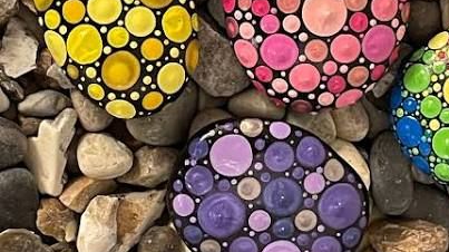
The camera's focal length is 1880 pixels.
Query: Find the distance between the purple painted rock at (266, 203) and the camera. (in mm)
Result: Estimated at 471 mm.
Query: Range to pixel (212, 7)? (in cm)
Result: I'd say 48.7 cm.
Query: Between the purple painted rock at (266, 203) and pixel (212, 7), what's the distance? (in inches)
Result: My estimate is 2.1 in.
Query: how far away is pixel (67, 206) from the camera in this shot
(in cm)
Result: 47.8 cm, roughly.
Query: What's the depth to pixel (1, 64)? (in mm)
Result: The camera is 480 mm from pixel (1, 64).
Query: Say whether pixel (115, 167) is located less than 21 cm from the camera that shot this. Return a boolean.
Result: False
